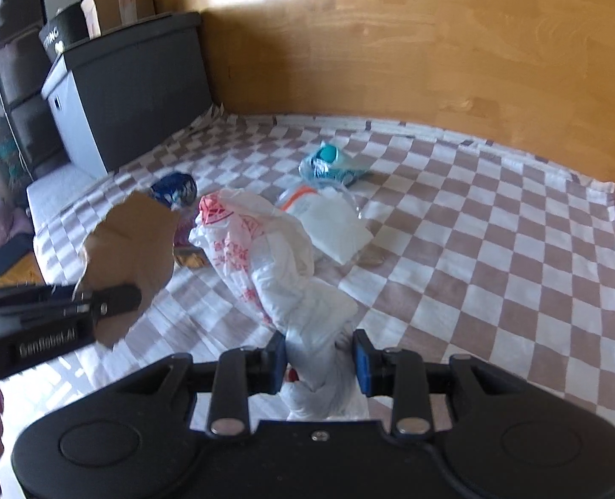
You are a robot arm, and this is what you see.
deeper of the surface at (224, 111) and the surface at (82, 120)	The surface at (224, 111)
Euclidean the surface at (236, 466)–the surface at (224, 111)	90.0 centimeters
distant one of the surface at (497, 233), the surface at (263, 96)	The surface at (263, 96)
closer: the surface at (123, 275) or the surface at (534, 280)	The surface at (123, 275)
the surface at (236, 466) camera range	4.5 centimeters
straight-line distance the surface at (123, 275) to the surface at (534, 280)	37.6 centimeters
